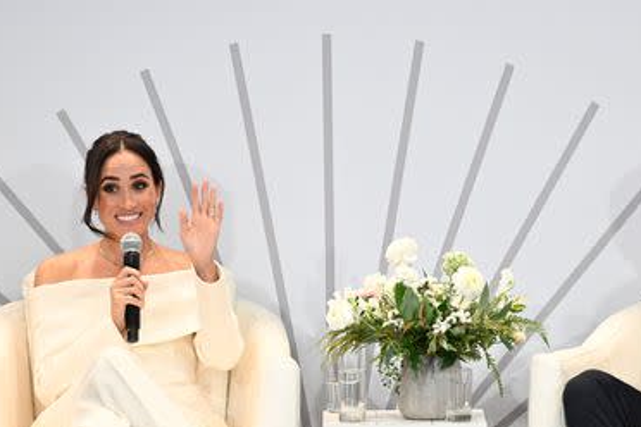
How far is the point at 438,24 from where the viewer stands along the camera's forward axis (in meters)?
11.2

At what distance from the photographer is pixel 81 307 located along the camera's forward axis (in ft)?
33.5

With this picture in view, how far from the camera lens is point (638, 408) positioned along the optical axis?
30.9ft

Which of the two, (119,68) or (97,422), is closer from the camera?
(97,422)

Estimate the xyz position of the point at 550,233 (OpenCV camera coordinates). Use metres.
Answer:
(0.82, 0.07, 11.25)

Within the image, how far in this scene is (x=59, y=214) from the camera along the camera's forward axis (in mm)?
11324

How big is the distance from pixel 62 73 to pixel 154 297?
1411mm

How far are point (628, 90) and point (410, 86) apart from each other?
2.53ft

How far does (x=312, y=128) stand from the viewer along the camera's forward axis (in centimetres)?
1125

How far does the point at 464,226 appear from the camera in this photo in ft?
37.0

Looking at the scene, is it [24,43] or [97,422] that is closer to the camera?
[97,422]

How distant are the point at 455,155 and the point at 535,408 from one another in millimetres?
1686

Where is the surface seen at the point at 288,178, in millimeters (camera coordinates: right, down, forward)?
(-113, -126, 11272)

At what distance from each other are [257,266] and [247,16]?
2.92 ft

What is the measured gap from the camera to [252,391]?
398 inches

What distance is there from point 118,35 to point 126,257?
5.68 feet

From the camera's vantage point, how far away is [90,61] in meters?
11.3

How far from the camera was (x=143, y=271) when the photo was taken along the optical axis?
33.8ft

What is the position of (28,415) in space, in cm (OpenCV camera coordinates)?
(-96, 67, 1040)

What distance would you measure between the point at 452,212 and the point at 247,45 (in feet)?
3.09
